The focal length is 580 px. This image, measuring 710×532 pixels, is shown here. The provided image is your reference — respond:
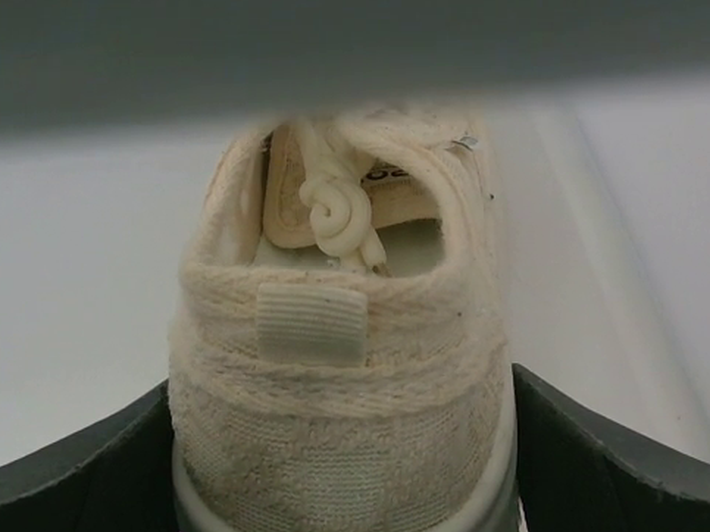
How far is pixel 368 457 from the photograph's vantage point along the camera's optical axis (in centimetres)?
8.9

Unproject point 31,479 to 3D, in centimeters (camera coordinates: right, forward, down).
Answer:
(-4.3, 7.6, 2.9)

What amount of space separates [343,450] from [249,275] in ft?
0.101

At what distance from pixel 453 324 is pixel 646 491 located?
3.8cm

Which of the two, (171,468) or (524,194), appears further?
(524,194)

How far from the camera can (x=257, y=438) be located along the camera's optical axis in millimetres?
89

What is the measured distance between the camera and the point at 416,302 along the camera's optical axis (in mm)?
92

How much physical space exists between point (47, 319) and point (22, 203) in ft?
0.266

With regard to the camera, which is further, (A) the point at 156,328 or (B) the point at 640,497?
(A) the point at 156,328

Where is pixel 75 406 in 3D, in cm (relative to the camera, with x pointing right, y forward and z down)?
(-9.4, 19.1, 4.7)

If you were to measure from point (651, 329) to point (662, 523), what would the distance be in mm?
139

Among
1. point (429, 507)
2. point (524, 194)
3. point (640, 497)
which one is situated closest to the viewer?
point (640, 497)

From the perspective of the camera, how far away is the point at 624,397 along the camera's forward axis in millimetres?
173

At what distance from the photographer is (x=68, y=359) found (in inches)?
8.10

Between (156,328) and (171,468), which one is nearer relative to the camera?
(171,468)

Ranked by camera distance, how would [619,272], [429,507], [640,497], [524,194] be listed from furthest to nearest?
[524,194], [619,272], [429,507], [640,497]

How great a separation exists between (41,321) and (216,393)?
0.163 m

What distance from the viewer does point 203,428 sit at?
0.305ft

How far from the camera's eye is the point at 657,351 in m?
0.183

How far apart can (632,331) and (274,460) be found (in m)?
0.145

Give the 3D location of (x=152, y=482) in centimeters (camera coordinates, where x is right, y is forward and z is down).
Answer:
(-3.6, 9.9, 3.8)

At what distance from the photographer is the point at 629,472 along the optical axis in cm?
7.5

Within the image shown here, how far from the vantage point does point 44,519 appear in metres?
0.066
